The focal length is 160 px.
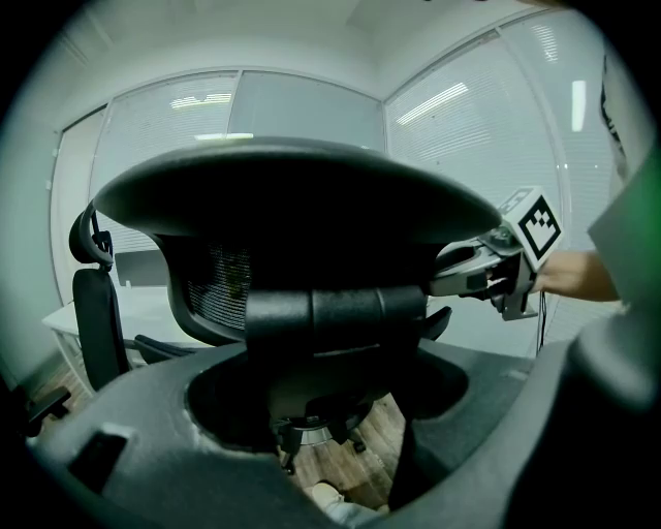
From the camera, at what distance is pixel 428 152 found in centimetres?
89.3

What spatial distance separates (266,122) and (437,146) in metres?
1.226

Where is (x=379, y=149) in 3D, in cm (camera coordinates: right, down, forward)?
(44.0, -104.8, 123.1)

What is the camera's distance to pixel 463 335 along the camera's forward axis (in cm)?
78.4

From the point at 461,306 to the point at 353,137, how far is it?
4.995ft

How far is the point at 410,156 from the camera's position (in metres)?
1.041

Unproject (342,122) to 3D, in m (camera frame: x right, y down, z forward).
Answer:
(0.087, -1.185, 1.060)

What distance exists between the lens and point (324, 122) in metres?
1.010

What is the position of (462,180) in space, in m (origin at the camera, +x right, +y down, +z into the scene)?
(0.798, -0.503, 0.727)

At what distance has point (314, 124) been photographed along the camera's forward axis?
987 millimetres

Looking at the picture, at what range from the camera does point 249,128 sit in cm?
82.6

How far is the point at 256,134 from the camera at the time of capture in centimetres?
85.7

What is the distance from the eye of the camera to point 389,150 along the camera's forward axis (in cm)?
121.9

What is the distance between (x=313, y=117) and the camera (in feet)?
3.180
